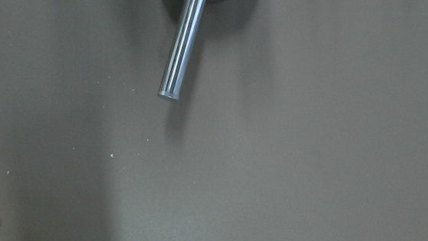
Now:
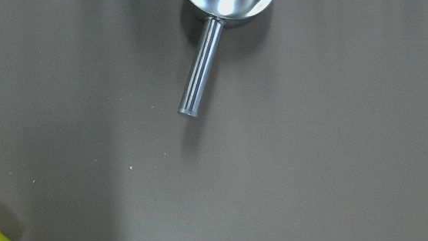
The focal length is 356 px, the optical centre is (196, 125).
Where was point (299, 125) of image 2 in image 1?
[290, 106]
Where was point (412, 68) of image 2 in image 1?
[411, 42]
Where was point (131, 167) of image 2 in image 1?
[112, 155]
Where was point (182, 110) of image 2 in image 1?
[162, 92]
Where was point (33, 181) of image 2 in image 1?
[7, 172]
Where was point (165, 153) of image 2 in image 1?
[148, 139]
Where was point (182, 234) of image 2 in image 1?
[168, 224]
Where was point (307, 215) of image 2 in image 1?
[300, 201]
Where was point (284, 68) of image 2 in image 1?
[274, 46]
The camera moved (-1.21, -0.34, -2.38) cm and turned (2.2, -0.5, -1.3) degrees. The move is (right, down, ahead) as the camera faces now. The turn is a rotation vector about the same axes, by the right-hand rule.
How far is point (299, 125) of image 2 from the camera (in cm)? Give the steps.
Match in image 1: (290, 106)
Lens distortion: small
Without the rotation = (290, 106) rotated by (-2.2, 0.5, 1.3) degrees = (293, 122)
Disparity in x = 293 - 299 = -6 px, too small to triangulate
Depth: about 37.6 cm
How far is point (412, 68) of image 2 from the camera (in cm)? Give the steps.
Match in image 1: (411, 42)
Lens distortion: small
Without the rotation = (411, 42) rotated by (-2.2, 0.5, 1.3) degrees = (415, 61)
Disparity in y = 61 - 68 = -7 px, too small to triangulate
Depth: about 38.5 cm
